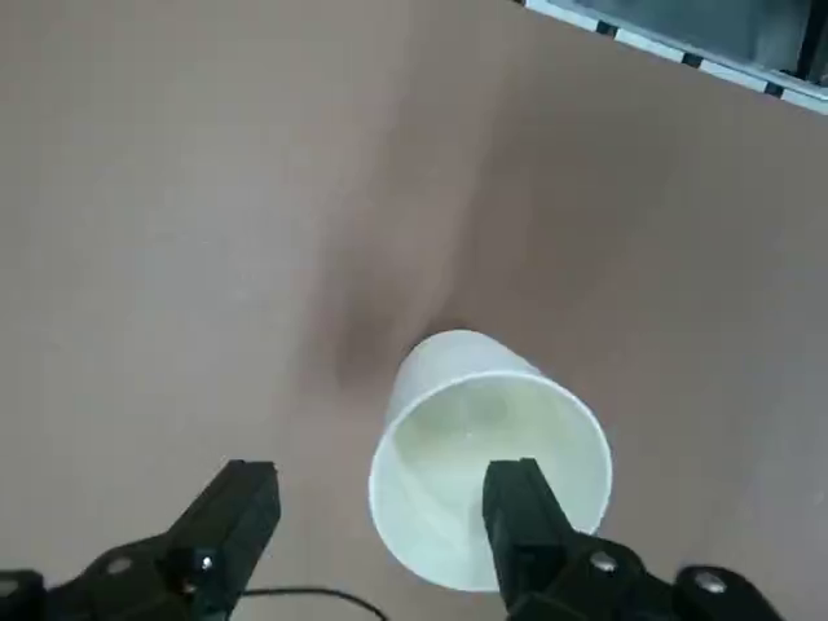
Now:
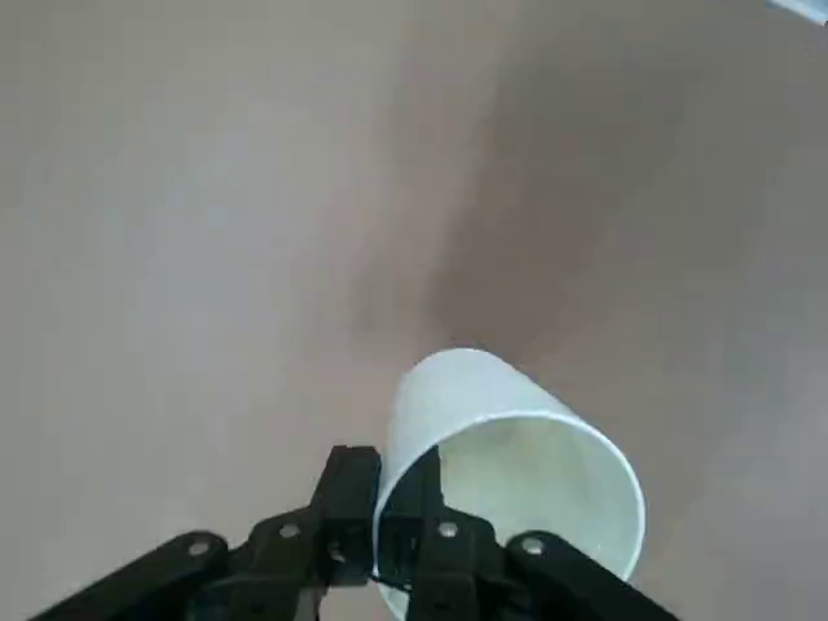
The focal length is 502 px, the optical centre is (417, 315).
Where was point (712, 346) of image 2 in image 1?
[686, 441]
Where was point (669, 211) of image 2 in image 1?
[621, 301]
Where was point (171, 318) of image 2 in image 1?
[86, 443]
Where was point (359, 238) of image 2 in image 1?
[282, 349]
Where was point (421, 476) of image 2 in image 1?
on the gripper
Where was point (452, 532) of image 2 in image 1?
on the gripper
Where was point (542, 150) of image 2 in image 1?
[474, 247]
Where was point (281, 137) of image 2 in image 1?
[191, 250]
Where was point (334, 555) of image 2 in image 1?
on the gripper
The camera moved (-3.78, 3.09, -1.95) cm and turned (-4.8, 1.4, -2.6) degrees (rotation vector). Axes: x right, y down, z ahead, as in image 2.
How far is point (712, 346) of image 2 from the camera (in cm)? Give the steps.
In image 1: (686, 441)
Lens distortion: small
Without the rotation = (686, 441) rotated by (4.8, -1.4, 2.6) degrees = (661, 407)
Shift in y = 407 - 346 = 61 px
Pixels from centre = 407 - 315 = 92 px
Depth = (focal length * move down - pixels from centre * move ahead) / shift = (502 * 3.09 - 92 * (-1.95)) / 61 = (1551.18 - (-179.4)) / 61 = 1730.58 / 61 = 28.4 cm
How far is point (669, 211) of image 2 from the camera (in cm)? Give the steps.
In image 1: (621, 301)
Lens distortion: small
Without the rotation = (621, 301) rotated by (4.8, -1.4, 2.6) degrees = (609, 268)
Shift in x = 609 - 669 = -60 px
Pixels from centre = 609 - 417 = 192 px
Depth = (focal length * move right - pixels from centre * move ahead) / shift = (502 * (-3.78) - 192 * (-1.95)) / (-60) = (-1897.56 - (-374.4)) / (-60) = -1523.16 / (-60) = 25.4 cm
